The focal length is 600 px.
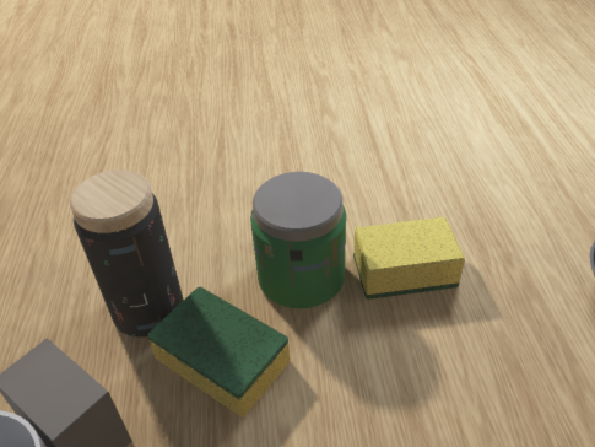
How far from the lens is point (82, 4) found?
1.091 meters

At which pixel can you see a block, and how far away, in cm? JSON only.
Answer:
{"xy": [65, 410], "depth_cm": 41.3}

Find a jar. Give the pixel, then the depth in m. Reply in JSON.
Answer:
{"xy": [126, 248], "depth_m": 0.464}

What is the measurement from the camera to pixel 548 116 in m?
0.778

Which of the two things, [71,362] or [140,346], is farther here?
[140,346]

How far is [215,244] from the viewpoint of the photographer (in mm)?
630

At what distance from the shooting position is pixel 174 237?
2.099 ft

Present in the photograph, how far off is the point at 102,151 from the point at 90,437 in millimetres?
422

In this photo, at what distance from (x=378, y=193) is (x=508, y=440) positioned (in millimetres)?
304

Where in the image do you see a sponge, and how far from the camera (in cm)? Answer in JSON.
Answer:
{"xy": [407, 258], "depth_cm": 55.0}

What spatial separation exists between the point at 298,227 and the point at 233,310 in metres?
0.096

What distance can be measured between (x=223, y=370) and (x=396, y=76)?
54.7cm

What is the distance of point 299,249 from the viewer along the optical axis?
0.502 metres

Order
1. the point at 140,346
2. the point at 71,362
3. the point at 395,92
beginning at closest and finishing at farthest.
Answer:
the point at 71,362 < the point at 140,346 < the point at 395,92

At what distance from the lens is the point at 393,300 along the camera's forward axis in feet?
1.861

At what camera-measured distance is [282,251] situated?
506mm

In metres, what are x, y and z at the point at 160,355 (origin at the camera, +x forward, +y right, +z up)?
(0.514, -0.119, -0.114)

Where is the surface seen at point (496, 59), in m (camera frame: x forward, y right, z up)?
(0.889, 0.296, 0.244)

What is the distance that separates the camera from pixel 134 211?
0.451m
